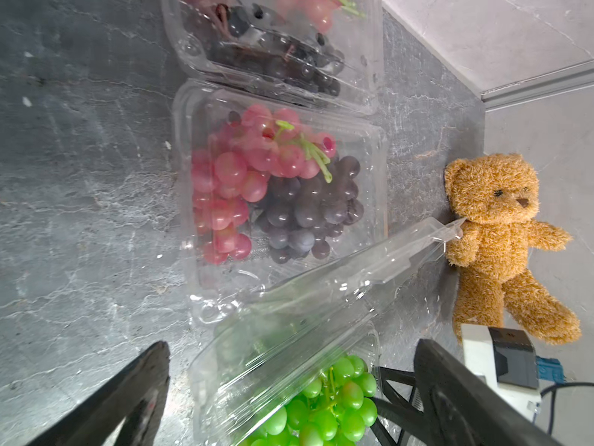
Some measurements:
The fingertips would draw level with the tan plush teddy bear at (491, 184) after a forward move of 0.311 meters.
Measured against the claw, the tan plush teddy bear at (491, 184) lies right.
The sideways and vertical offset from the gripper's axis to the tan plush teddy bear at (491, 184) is 0.310 meters right and 0.049 meters down.
